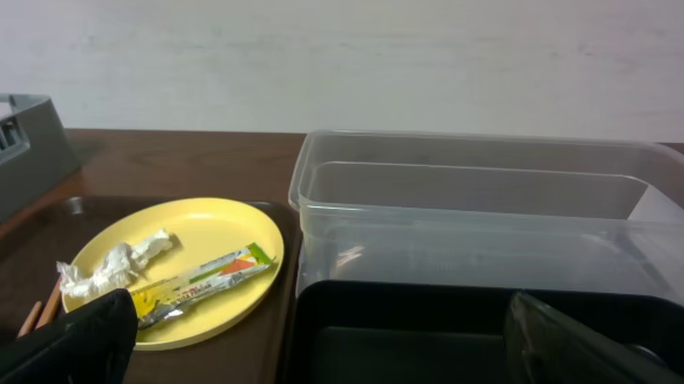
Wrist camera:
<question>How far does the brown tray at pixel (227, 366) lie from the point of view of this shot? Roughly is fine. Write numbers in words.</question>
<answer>Twenty-seven centimetres</answer>
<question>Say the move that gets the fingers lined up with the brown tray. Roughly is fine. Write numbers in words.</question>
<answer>Left: six centimetres, down: fifteen centimetres</answer>
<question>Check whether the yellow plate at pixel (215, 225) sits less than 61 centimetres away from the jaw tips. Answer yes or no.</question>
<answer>Yes</answer>
